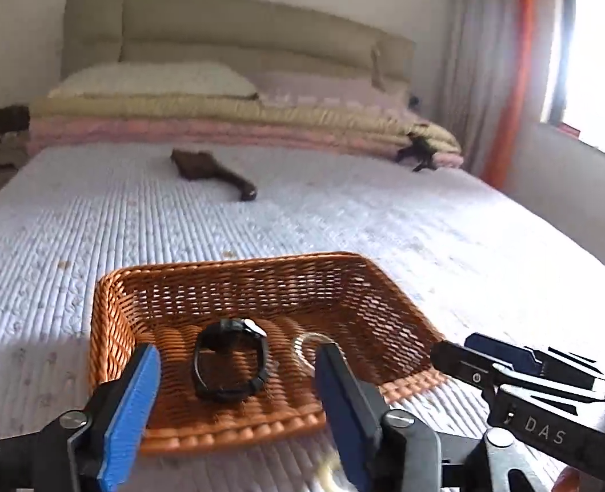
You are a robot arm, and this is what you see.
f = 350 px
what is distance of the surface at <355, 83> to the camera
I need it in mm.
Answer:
1453 mm.
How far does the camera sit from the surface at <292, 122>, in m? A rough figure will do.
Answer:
1.18 m.
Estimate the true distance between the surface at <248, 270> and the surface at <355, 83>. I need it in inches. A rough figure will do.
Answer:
54 in.
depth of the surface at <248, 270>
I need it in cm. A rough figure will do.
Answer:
35 cm.
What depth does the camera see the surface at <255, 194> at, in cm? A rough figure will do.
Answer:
68 cm.
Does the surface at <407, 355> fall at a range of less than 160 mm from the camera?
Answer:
No.
